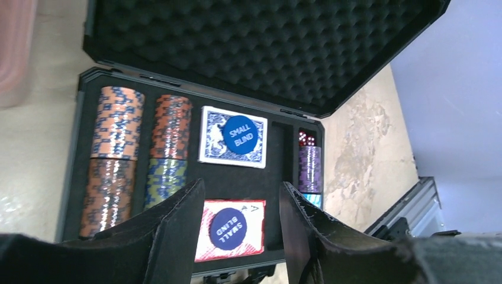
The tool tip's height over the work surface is 20.0 cm.
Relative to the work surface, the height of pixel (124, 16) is 7.8 cm.
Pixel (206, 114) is 5.8 cm above the work surface.
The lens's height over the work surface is 33.0 cm.
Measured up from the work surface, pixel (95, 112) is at 5.2 cm.
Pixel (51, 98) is 0.0 cm above the work surface.
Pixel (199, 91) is 5.4 cm above the work surface.
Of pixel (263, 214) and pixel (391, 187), pixel (263, 214) is higher.
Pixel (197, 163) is 5.4 cm above the work surface.
